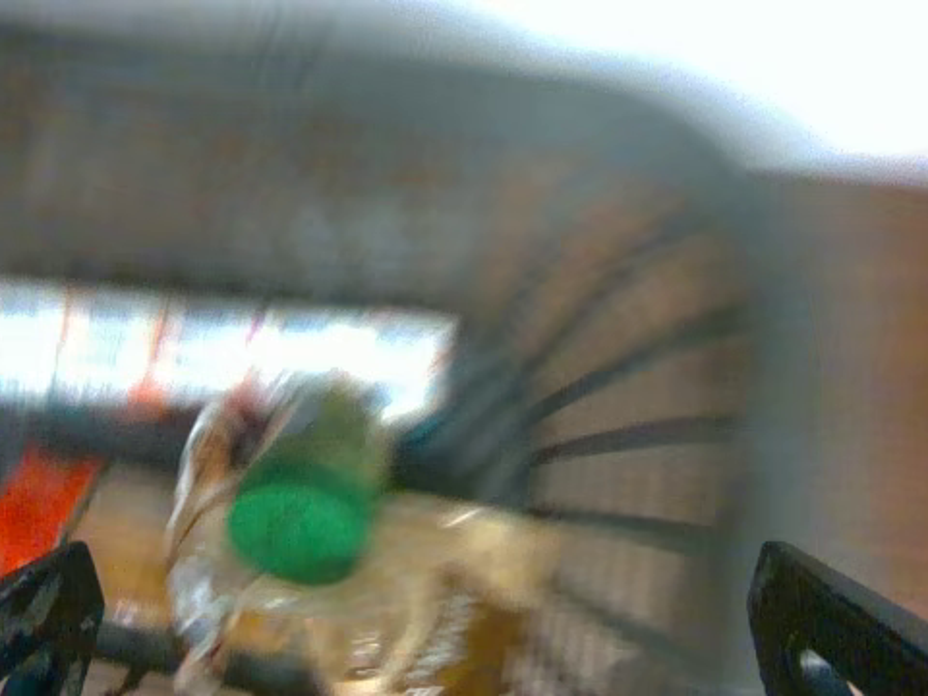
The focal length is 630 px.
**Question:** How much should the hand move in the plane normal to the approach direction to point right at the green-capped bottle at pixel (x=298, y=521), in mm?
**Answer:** Left: 62 mm; down: 123 mm

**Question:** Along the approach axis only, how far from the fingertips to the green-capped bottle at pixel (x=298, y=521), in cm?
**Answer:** 15.8 cm

